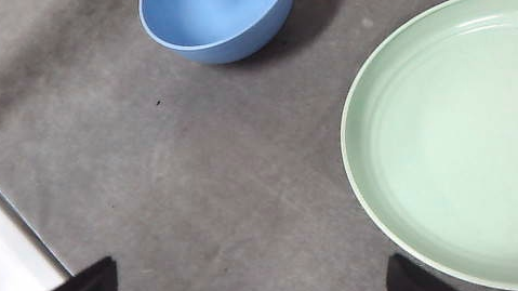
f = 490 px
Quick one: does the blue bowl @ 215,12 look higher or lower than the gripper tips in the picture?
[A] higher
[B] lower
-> A
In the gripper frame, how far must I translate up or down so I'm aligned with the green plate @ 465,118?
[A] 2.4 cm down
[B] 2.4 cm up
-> A
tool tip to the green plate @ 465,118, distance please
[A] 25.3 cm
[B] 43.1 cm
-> A
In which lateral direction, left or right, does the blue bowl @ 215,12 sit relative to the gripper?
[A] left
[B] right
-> A
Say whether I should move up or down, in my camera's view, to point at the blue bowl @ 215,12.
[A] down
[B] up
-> B
